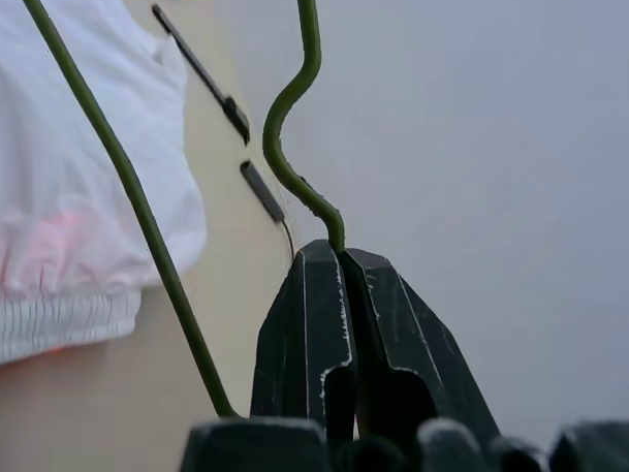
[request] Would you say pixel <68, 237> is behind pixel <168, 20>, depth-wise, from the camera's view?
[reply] no
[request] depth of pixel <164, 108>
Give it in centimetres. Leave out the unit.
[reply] 38
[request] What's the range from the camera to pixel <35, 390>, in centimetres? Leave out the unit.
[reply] 19
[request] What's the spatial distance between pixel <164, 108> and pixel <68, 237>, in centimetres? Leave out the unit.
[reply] 21
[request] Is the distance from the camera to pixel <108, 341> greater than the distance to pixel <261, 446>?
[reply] yes
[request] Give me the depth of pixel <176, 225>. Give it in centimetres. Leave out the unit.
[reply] 29
